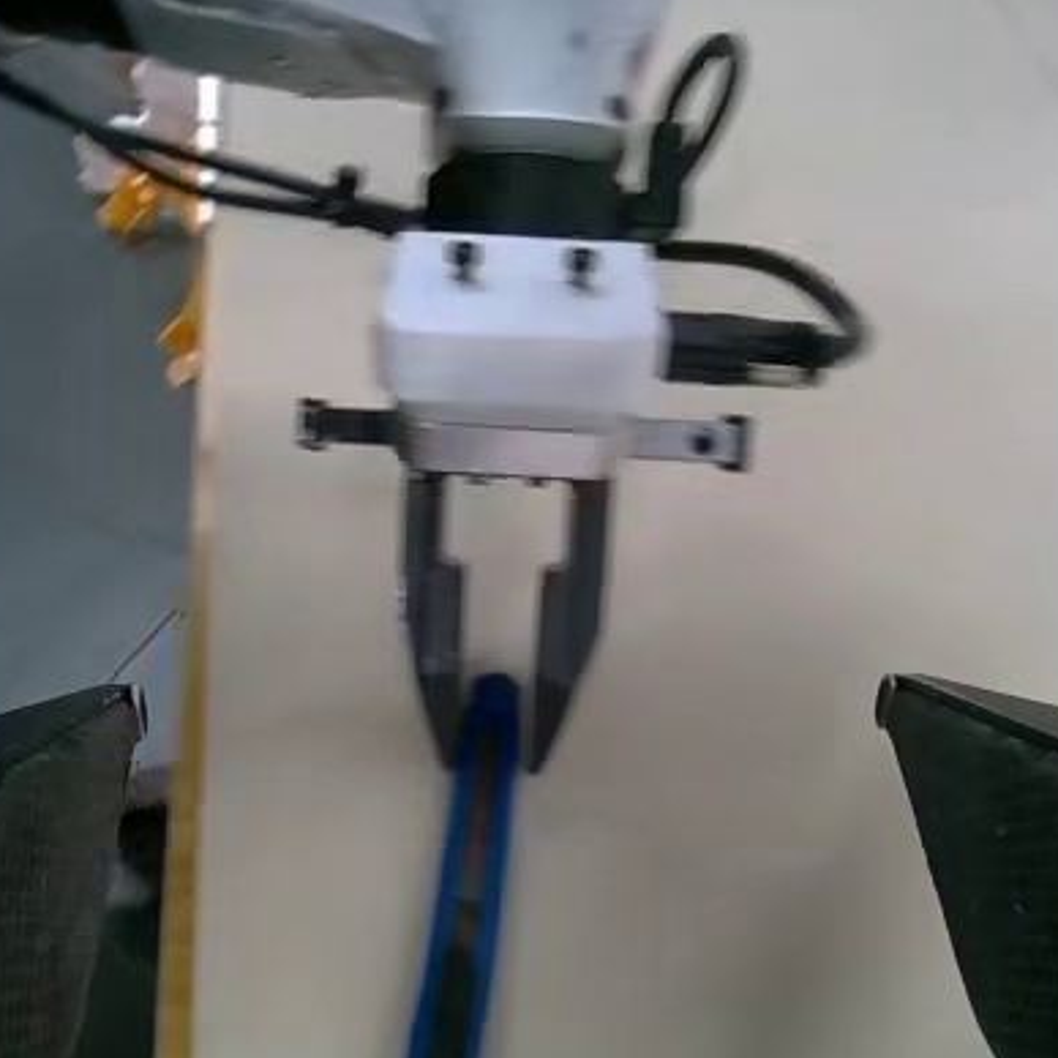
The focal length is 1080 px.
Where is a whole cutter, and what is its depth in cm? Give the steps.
Position in the image: (459, 931)
Edges: (432, 925), (500, 936)
Size in the image = √((500 - 432)² + (936 - 925)²) = 69 px
Actual size ≈ 1.5 cm
Depth = focal length × actual size / size in the image = 1080 × 1.5 / 69 = 23.5 cm
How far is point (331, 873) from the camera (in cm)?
24.3
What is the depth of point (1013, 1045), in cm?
7.9
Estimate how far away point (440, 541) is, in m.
0.241
